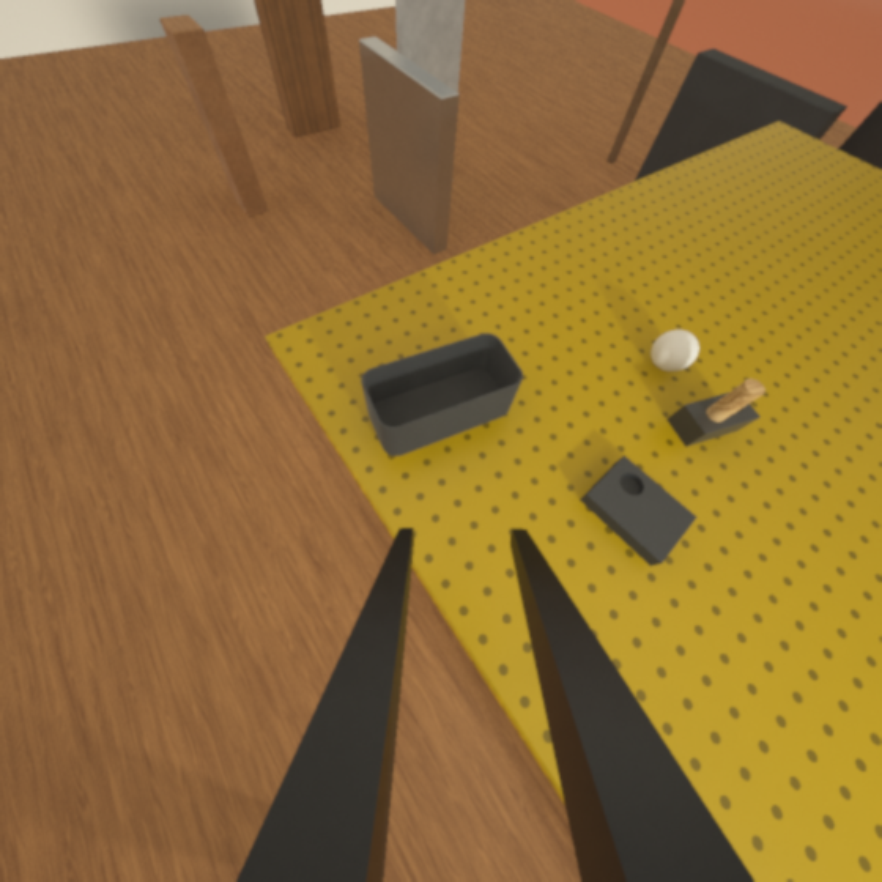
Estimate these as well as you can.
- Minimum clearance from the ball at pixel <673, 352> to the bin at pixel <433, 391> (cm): 16.9 cm
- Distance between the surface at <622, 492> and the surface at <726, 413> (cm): 12.3 cm
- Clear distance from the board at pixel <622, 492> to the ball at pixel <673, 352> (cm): 12.7 cm
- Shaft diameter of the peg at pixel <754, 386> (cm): 1.7 cm
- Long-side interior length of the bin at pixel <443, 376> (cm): 13.2 cm
